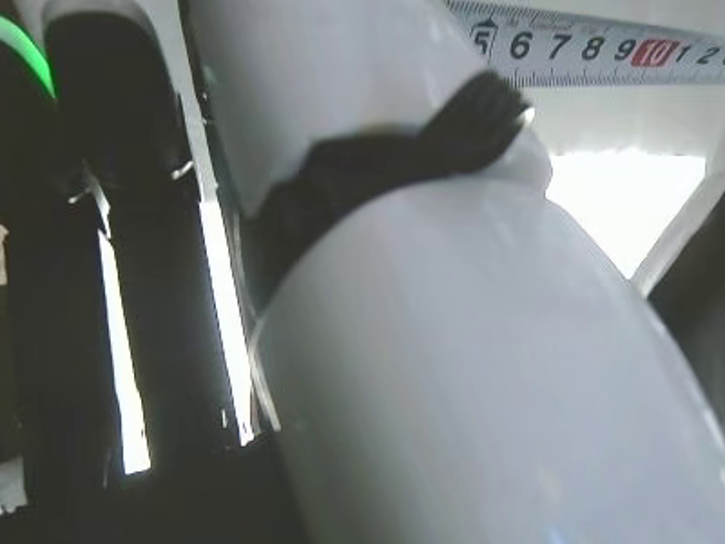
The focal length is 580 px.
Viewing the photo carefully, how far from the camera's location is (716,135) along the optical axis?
0.54 metres

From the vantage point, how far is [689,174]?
1.783 feet

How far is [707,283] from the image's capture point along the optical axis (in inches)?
26.43

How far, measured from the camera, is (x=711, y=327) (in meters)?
0.68

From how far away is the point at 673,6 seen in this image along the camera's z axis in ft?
1.33

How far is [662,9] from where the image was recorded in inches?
15.93

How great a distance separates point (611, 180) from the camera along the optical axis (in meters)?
0.49

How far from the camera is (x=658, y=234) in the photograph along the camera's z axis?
574 millimetres

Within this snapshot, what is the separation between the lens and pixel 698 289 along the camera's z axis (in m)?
0.68
